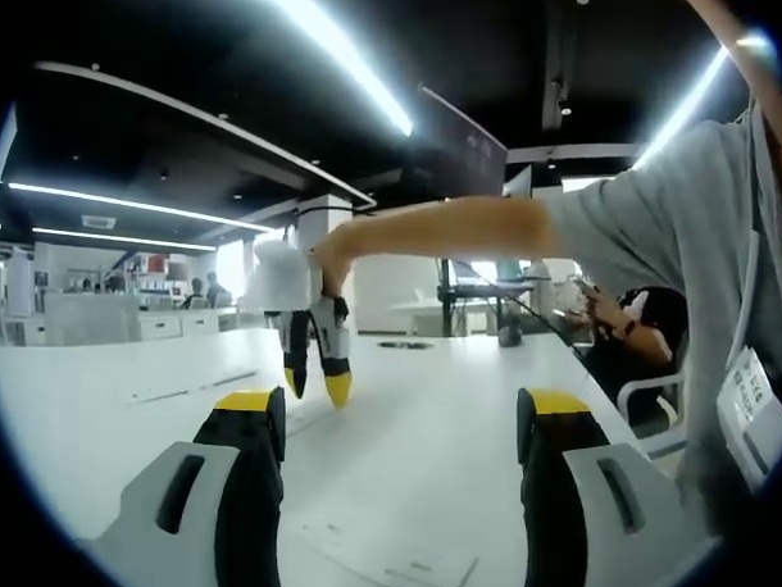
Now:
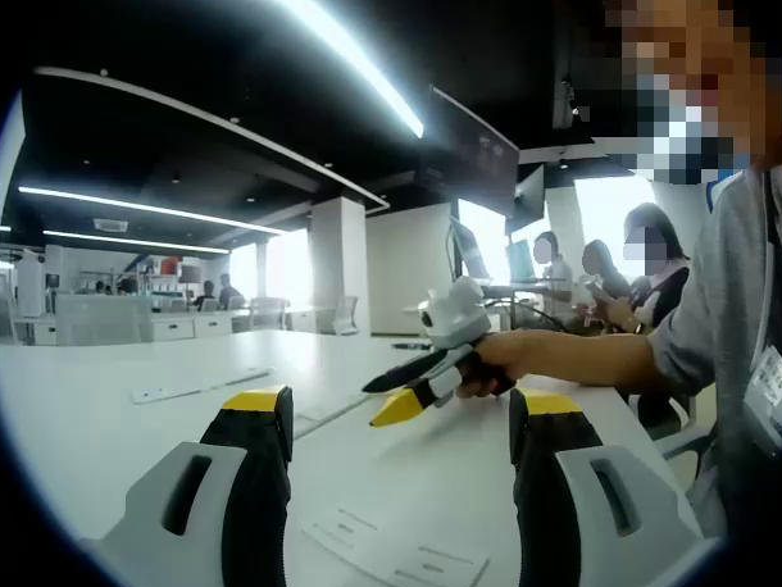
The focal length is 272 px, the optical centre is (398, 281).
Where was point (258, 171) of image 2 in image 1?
[245, 167]
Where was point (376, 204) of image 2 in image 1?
[363, 202]
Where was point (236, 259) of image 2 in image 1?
[223, 256]
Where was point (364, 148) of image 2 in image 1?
[352, 145]
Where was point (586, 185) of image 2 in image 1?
[574, 184]
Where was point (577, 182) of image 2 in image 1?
[565, 182]
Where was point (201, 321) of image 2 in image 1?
[189, 319]
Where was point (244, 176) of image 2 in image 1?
[231, 172]
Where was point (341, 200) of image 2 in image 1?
[328, 198]
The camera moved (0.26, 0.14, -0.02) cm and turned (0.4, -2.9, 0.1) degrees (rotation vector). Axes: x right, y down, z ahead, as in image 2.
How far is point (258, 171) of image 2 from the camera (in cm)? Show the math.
Same point in image 1: (245, 167)
Lens distortion: too large to triangulate
Depth ≈ 338.6 cm
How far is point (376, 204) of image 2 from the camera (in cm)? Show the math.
Same point in image 1: (363, 202)
Lens distortion: small
With the camera's turn undone = (363, 202) rotated by (-0.4, 2.9, -0.1) degrees = (377, 205)
Disparity in x = 377 − 376 = 1 px, too small to triangulate
Depth ≈ 504.0 cm
